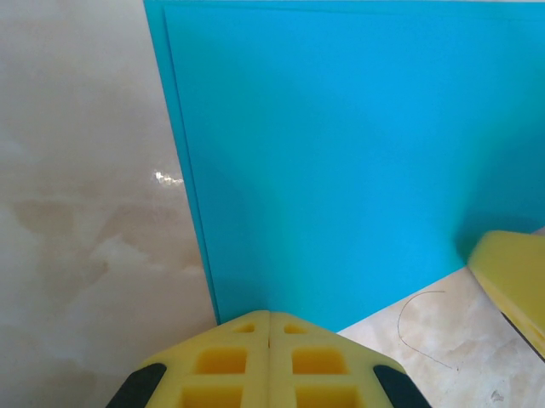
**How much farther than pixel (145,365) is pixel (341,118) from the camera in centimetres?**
Pixel (341,118) is 3.2 cm farther back.

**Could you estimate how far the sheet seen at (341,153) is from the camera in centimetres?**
9.8 cm or so.

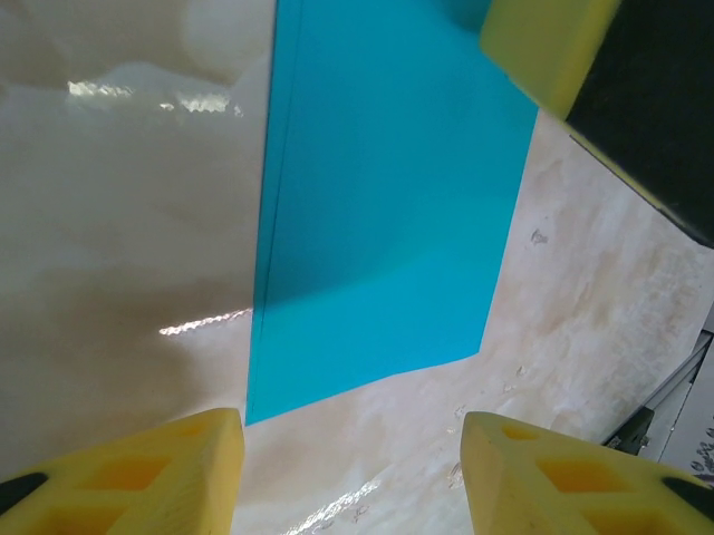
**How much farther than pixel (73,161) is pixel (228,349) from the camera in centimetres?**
Pixel (228,349) is 3.1 cm farther back.

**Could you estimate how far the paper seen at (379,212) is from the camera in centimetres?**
11.6 cm or so.

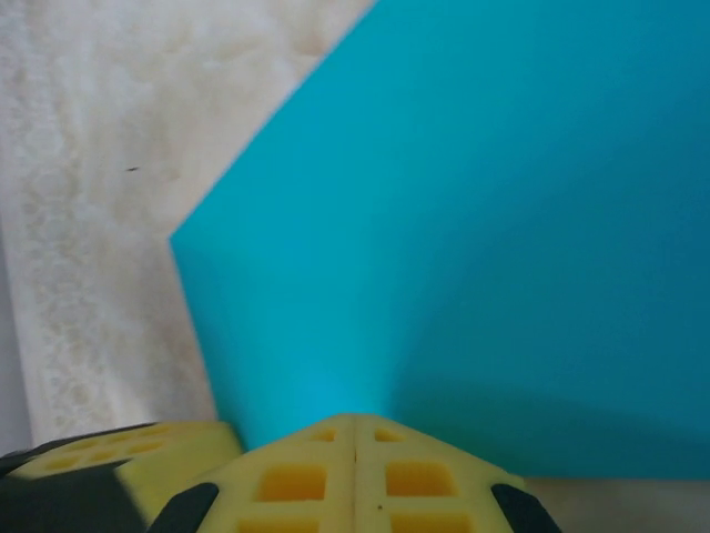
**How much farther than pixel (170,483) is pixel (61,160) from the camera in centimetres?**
Pixel (61,160) is 14.9 cm farther back.

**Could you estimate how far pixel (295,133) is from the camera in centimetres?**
11.5 cm or so.

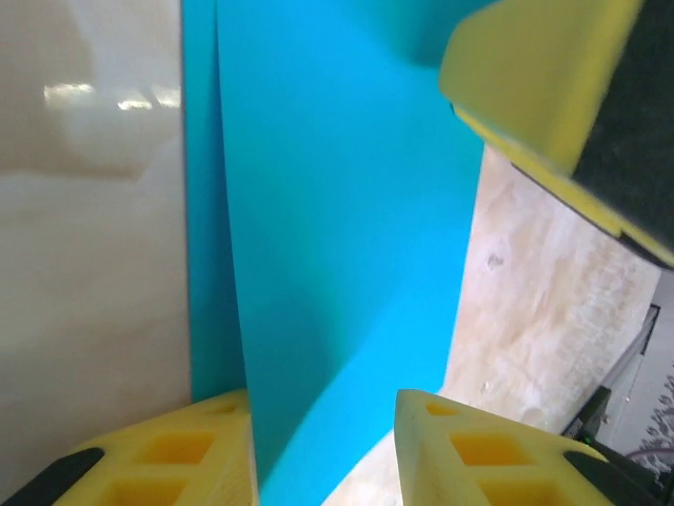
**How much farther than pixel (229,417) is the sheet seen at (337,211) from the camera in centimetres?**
The sheet seen at (337,211) is 2.3 cm farther back.

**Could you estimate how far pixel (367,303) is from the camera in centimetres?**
11.5 cm or so.

